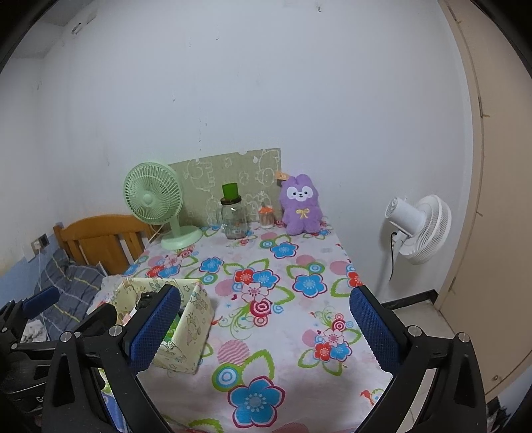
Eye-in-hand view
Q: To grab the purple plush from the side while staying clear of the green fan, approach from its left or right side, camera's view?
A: Right
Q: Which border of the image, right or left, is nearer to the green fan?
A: Left
